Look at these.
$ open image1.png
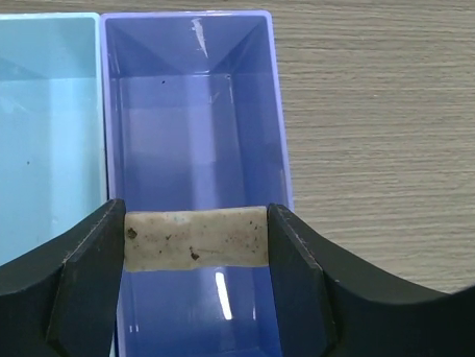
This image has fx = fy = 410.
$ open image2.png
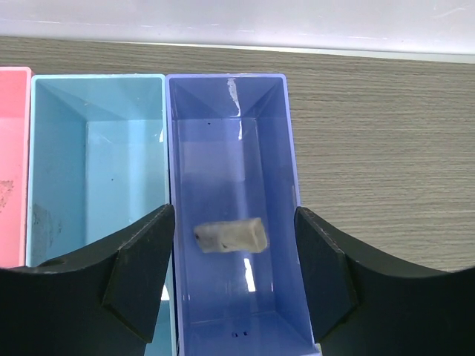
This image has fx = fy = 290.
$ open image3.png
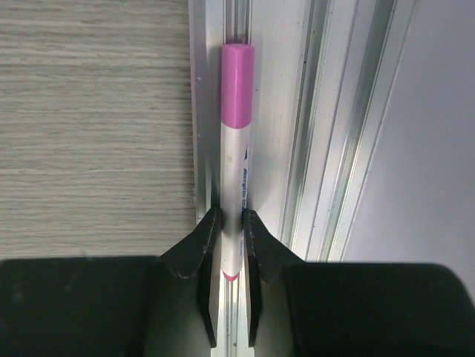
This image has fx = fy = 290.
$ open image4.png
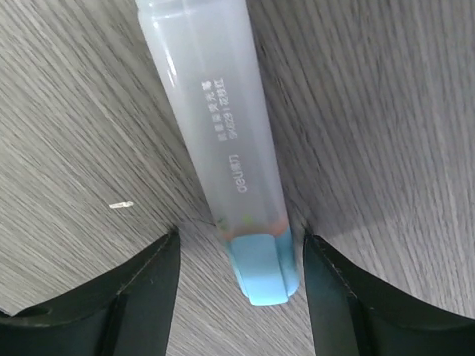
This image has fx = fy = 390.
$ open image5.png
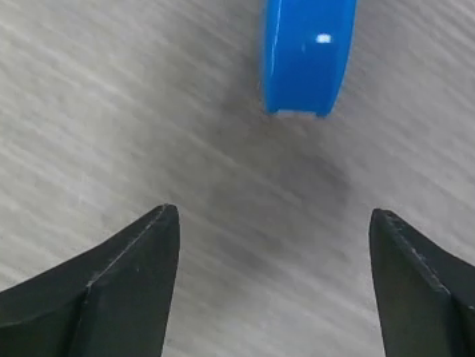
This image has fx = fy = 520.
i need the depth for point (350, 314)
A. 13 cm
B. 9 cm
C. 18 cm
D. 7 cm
C. 18 cm

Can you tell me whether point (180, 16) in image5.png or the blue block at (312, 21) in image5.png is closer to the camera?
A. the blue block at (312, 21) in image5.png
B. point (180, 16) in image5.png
A. the blue block at (312, 21) in image5.png

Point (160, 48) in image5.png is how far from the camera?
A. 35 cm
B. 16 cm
B. 16 cm

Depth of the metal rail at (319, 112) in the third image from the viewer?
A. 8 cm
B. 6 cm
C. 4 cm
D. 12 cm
D. 12 cm

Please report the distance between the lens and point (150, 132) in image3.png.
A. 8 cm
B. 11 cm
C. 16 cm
B. 11 cm

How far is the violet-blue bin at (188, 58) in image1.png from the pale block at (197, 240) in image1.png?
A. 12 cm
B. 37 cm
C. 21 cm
A. 12 cm

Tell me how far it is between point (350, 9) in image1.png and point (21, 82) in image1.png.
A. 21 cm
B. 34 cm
A. 21 cm

